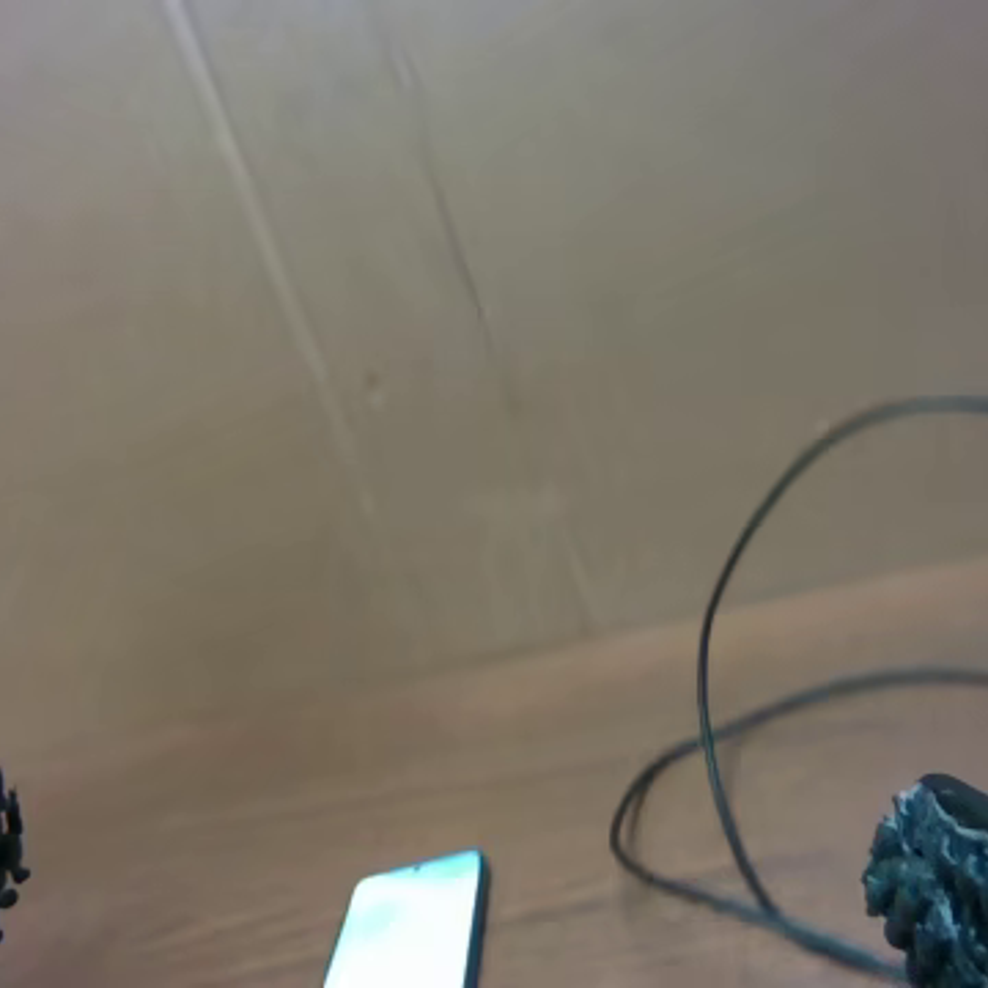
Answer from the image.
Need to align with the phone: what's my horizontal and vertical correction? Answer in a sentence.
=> Correction is 0.029 m to the left and 0.294 m down.
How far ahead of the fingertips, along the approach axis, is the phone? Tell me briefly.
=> About 0.231 m.
